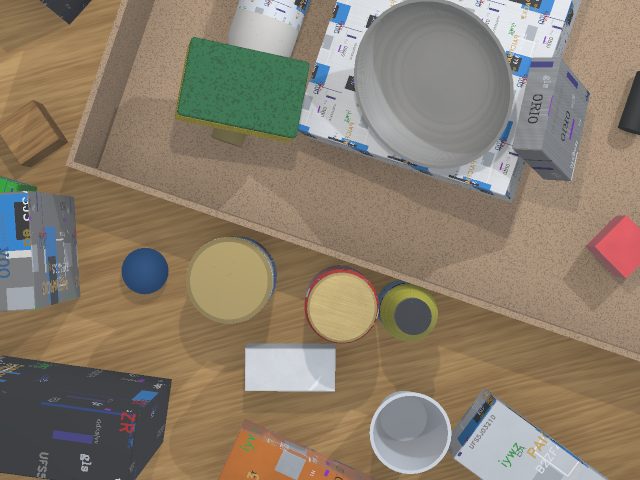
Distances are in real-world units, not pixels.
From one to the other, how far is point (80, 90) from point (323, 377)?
0.350m

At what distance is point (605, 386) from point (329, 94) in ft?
1.235

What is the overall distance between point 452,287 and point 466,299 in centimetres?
11.7

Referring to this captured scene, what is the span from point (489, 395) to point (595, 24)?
35.8 centimetres

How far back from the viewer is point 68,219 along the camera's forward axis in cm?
114.5

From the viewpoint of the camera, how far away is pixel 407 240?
117.5 cm

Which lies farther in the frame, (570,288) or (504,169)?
(570,288)

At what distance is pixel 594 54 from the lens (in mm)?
1174

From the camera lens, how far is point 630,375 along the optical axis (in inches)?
46.44

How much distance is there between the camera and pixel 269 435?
3.771ft

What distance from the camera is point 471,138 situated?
41.86 inches

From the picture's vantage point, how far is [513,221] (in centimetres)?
117.5

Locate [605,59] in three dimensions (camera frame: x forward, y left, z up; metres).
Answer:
(1.174, -0.266, 0.168)

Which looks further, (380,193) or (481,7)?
(380,193)

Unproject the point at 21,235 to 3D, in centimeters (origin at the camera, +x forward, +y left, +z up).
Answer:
(99.4, 23.5, 0.4)

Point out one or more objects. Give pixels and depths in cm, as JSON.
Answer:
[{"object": "bottle", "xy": [407, 310], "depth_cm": 102.7}, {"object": "cup", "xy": [410, 432], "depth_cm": 117.6}]

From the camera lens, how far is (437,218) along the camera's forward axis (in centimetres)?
117.5
